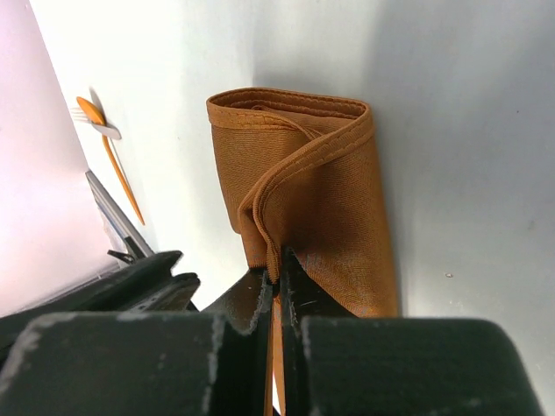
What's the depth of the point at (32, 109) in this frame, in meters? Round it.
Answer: That's 0.58 meters.
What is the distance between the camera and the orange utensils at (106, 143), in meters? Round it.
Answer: 0.43 meters.
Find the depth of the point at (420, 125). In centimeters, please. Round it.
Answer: I'd estimate 11 centimeters.
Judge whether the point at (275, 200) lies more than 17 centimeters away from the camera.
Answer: no
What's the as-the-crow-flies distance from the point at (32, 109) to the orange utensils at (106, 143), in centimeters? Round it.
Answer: Roughly 27 centimeters.
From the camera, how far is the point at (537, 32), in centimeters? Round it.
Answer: That's 8 centimeters.
